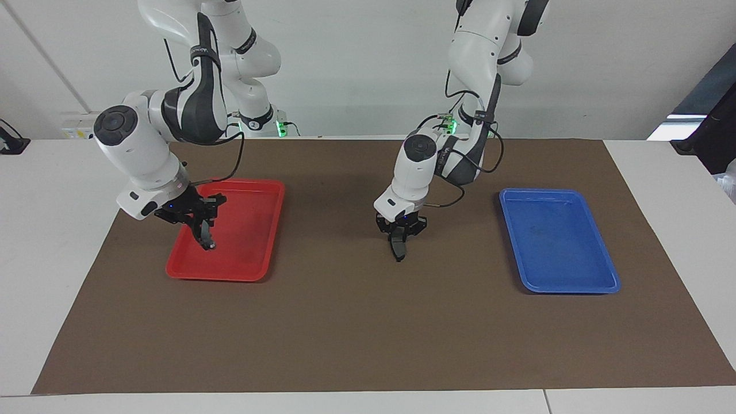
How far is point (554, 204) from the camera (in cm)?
108.7
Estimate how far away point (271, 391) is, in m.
0.779
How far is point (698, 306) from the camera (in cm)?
91.9
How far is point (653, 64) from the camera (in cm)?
176.3
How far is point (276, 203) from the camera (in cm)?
105.6
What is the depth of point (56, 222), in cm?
101.7
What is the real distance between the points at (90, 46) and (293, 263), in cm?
146.4
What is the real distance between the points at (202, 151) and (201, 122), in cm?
64.3
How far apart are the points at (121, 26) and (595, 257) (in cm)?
197.2
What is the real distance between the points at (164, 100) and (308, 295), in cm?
54.6
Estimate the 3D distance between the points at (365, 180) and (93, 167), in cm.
88.3
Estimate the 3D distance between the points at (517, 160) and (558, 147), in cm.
17.5
